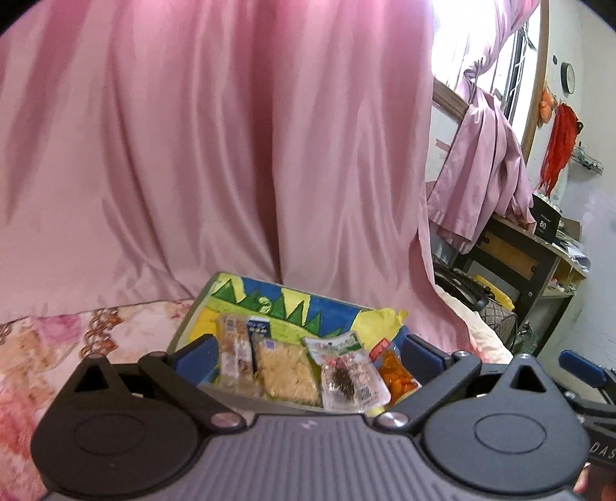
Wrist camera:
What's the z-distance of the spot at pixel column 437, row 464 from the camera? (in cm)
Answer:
4.3 cm
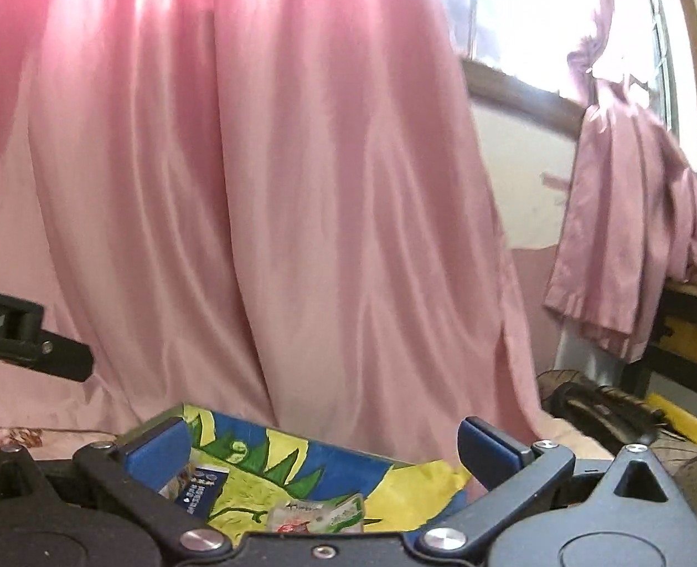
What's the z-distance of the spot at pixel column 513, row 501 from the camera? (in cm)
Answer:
6.4 cm
